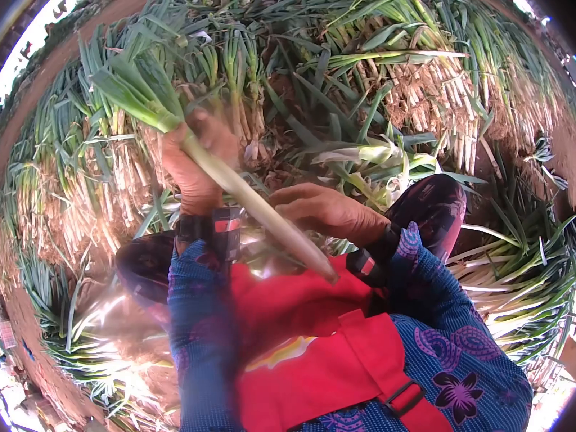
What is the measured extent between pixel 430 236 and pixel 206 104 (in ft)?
2.52

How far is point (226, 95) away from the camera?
0.71 metres

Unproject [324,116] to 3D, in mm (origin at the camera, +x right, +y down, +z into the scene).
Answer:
(147, -404, 826)

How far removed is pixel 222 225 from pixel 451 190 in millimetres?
409

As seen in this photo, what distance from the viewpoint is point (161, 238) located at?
0.38m

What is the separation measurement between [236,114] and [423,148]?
2.469 feet

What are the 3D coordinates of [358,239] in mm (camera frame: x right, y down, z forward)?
(96, 31, 290)

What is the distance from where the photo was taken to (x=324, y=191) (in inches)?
11.54

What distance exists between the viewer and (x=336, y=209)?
272 millimetres

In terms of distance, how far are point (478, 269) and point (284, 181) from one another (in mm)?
928

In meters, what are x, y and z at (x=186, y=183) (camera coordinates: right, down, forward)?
(-0.124, -0.040, 0.250)

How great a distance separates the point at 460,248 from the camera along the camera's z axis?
2.540ft

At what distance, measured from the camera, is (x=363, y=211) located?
29.4cm

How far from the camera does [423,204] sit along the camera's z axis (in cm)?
36.9

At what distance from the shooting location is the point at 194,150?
0.825 feet

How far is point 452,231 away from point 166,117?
0.52 meters

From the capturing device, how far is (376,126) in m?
0.74

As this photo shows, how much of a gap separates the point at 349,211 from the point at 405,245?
0.10 metres
